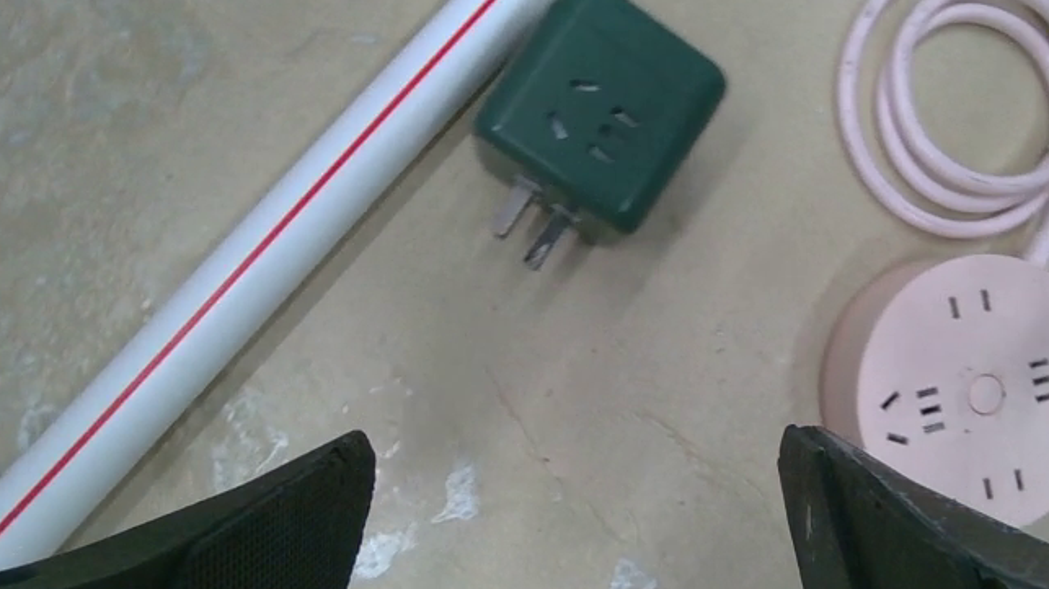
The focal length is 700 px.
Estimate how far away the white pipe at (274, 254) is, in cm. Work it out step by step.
Physical size ≈ 2.4 cm
Opposite edges: (240, 223), (301, 280)
Size in the image = √((301 − 240)² + (280 − 223)²) = 83 px
Depth = focal length × physical size / size in the image = 700 × 2.4 / 83 = 20.2 cm
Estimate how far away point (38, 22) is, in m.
0.224
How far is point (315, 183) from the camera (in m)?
0.213
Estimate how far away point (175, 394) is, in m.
0.210
